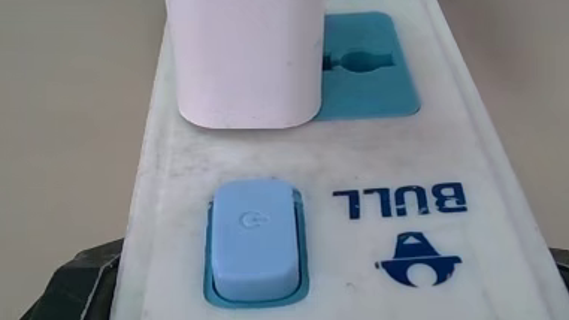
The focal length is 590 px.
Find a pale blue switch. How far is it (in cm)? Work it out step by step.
Location: (256, 253)
Opposite edges: (211, 240), (297, 240)
Size in pixels = 297 - 211 = 86 px
Physical size: about 1.1 cm
Distance = focal length * physical size / size in pixels = 590 * 1.1 / 86 = 7.5 cm
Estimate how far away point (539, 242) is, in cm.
7.4
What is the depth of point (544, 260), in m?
0.072
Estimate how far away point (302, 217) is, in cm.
7.8
